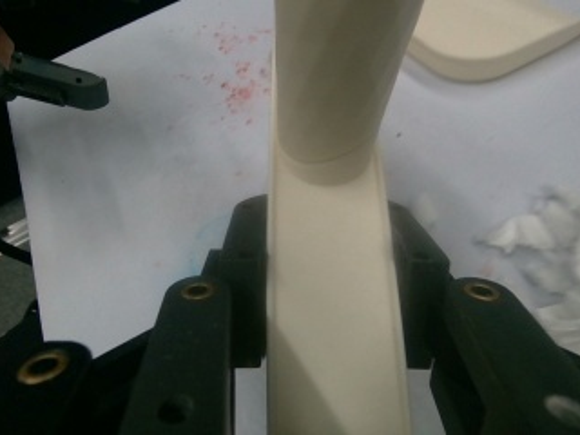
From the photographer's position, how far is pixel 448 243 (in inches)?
7.25

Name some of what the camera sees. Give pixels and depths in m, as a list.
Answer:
- brush (334,299): 0.080 m

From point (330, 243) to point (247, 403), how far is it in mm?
104

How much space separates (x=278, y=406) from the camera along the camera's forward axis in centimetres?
7.1

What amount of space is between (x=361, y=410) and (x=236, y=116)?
0.745 feet

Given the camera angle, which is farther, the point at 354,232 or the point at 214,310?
the point at 354,232

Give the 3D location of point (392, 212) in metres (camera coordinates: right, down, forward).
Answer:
(0.025, -0.001, 0.098)

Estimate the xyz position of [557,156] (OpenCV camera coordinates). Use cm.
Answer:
(13.7, -3.1, 20.1)

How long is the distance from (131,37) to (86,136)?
0.13 m

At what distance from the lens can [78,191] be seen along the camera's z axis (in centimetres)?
25.3

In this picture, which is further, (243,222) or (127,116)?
(127,116)

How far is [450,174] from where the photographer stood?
8.14 inches

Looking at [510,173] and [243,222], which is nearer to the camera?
[243,222]

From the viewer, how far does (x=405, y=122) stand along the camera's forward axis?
0.23 m

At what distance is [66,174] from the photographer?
0.27 meters

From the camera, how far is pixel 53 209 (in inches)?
9.77

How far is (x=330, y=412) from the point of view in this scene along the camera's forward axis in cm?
7.0

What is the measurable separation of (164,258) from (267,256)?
0.458ft
